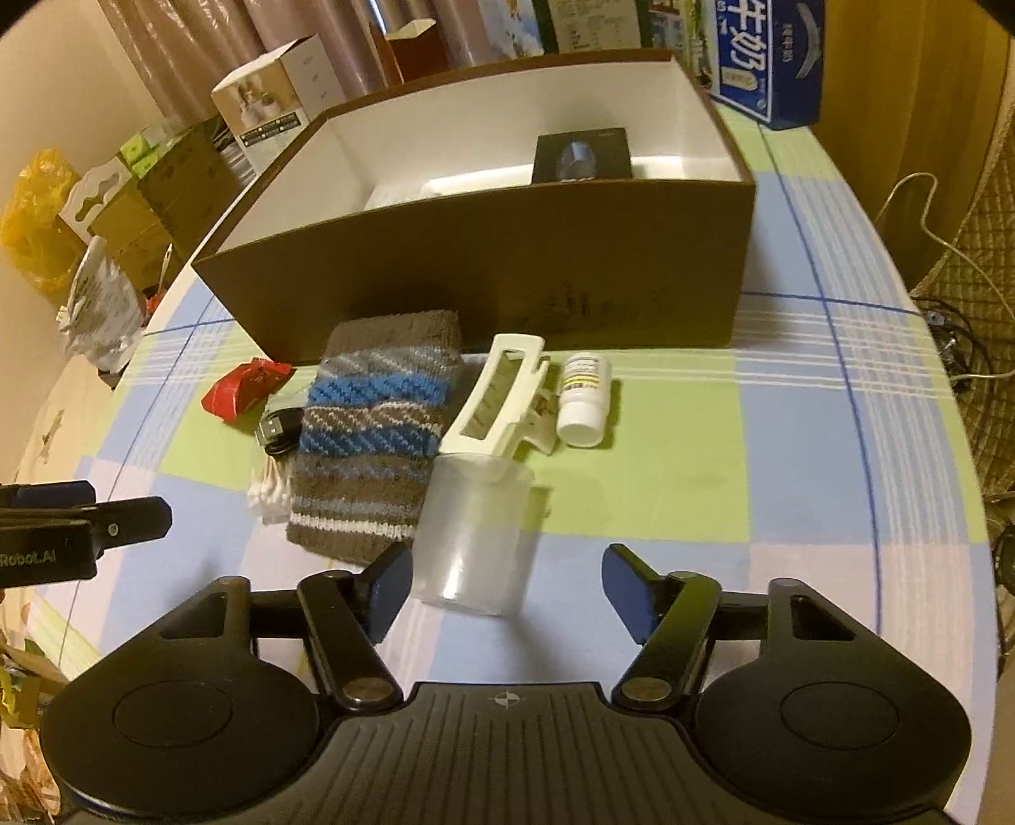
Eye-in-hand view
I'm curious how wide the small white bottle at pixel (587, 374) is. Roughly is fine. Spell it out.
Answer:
three centimetres
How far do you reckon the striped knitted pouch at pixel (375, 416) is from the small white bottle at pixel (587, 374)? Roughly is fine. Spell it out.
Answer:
eleven centimetres
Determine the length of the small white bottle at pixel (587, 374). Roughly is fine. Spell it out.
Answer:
five centimetres
